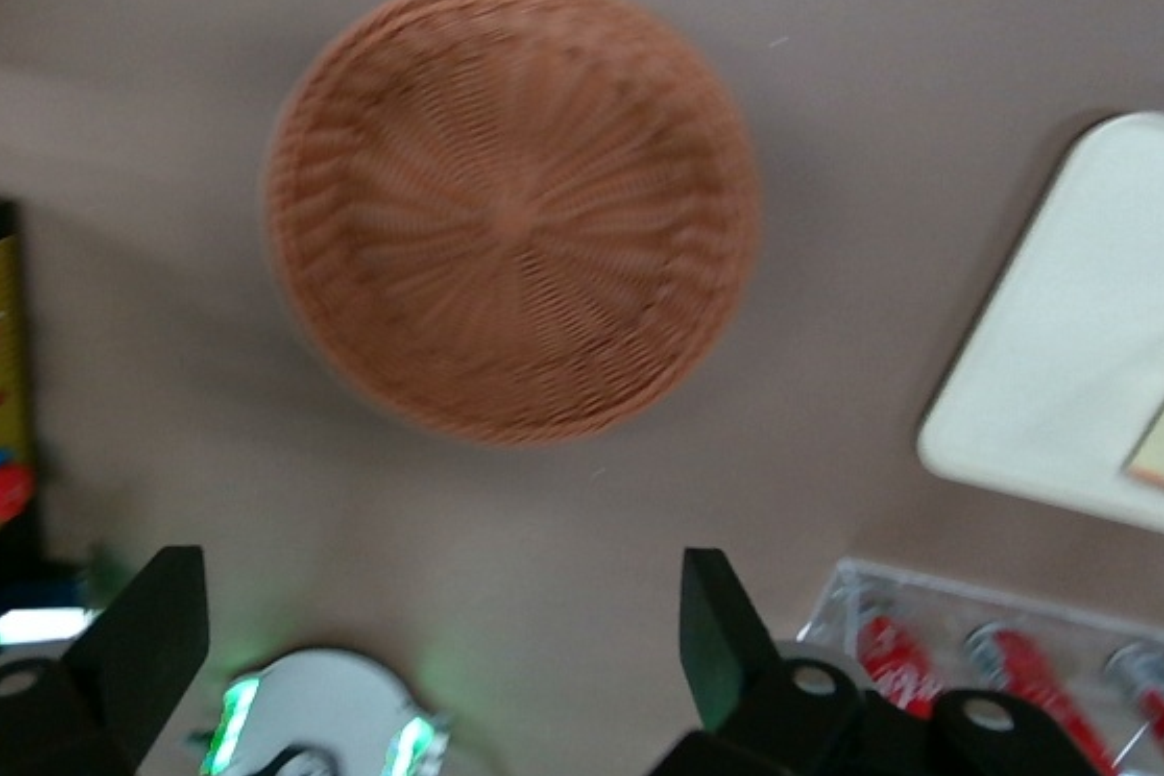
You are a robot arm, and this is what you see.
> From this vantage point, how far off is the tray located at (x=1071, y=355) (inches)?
Approximately 21.4 inches
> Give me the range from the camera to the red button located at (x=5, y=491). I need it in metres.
Approximately 0.582 metres
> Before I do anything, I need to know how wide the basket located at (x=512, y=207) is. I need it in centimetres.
Approximately 28.9 centimetres
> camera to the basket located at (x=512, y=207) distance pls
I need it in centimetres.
Approximately 52.4 centimetres
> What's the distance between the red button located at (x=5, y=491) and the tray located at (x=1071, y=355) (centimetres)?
Approximately 75.3 centimetres
